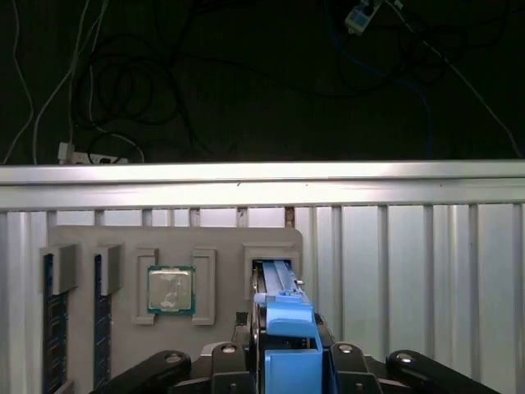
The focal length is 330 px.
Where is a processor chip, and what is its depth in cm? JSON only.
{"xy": [171, 289], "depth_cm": 25.1}
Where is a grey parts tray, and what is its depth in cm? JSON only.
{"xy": [225, 247], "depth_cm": 26.4}
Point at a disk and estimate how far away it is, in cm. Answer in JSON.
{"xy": [283, 324], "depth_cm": 11.8}
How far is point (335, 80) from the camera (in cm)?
110.2
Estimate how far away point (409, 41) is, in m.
1.107
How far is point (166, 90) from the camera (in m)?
1.093
